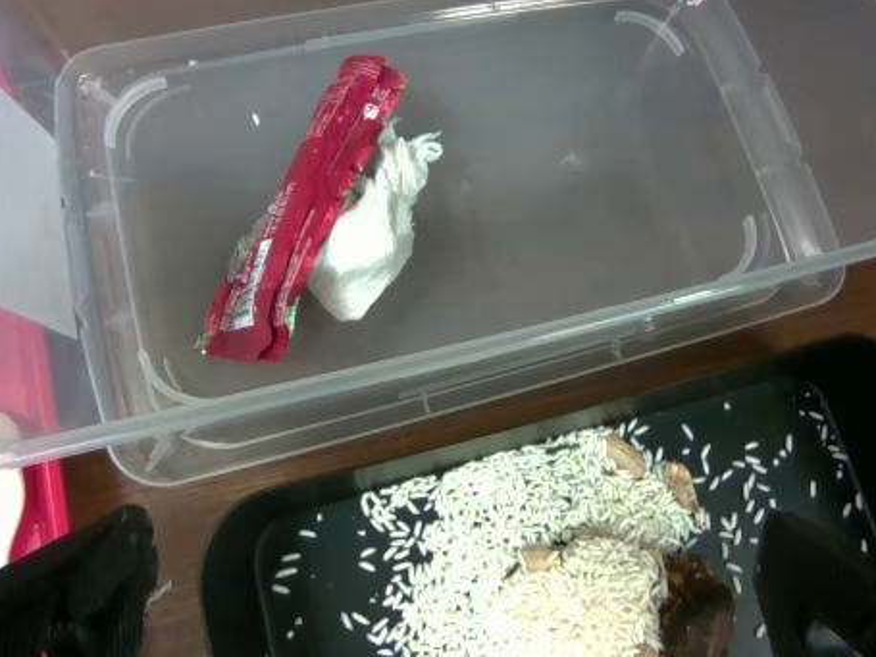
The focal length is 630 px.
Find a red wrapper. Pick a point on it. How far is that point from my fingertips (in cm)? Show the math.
Where the fingertips would meet: pixel (453, 537), depth ≈ 9.5 cm
Red wrapper: pixel (249, 326), depth ≈ 21.0 cm
Forward = object depth − fingertip depth = 21.0 − 9.5 = 11.5 cm
Right of the fingertips ≈ -6.9 cm
Down from the fingertips ≈ -2.9 cm
Distance = √(forward² + right² + down²) = √(11.5² + (-6.9)² + (-2.9)²) = 13.7 cm
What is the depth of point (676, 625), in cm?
22.7
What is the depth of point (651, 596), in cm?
23.0
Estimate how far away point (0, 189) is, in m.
0.189
